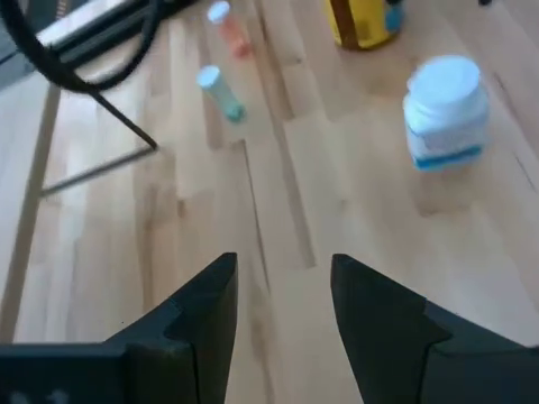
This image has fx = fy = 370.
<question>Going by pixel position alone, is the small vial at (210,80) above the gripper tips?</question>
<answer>yes</answer>
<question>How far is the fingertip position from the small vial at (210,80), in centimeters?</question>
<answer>28.7 cm</answer>
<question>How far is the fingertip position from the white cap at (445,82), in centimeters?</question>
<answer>18.9 cm</answer>
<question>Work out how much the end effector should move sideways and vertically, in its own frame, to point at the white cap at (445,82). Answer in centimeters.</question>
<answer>right 11.1 cm, up 5.0 cm</answer>
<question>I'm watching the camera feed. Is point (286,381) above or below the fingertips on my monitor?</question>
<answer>below</answer>
